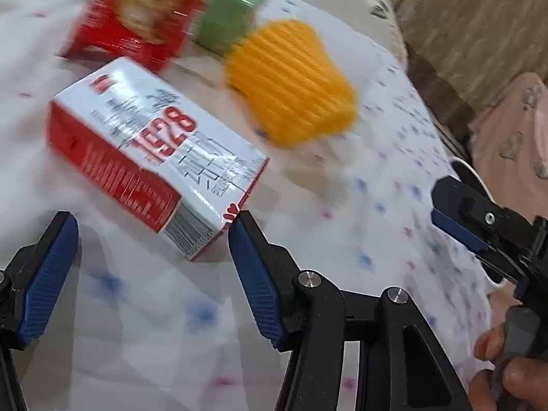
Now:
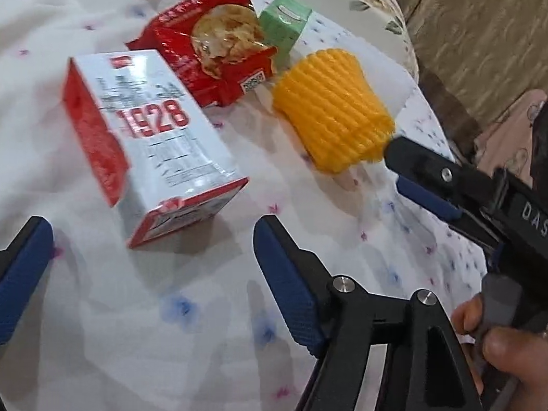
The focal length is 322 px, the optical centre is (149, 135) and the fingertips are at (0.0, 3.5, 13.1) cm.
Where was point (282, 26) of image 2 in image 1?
[236, 2]
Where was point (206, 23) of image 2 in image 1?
out of view
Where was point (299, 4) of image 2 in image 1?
out of view
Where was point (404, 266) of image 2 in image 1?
[377, 248]
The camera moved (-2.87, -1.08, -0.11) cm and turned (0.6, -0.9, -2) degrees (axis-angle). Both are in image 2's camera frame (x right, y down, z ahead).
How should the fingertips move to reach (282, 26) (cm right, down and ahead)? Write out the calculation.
Same point in image 1: (236, 2)
Lens distortion: too large to triangulate
Estimated depth: about 20.3 cm
Right of the camera: about 9.3 cm
Down from the camera: about -7.6 cm
Offset = (right, down, depth) - fingertips = (9.3, -7.6, 20.3) - (0.0, 3.5, 13.1) = (9.3, -11.1, 7.2) cm
Between the fingers? no
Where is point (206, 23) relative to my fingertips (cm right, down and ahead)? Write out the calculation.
Same point in image 1: out of view, so can't triangulate
Estimated depth: about 16.2 cm
Right of the camera: about 3.0 cm
Down from the camera: about -5.9 cm
Offset = (right, down, depth) - fingertips = (3.0, -5.9, 16.2) - (0.0, 3.5, 13.1) = (3.0, -9.4, 3.1) cm
Between the fingers? no
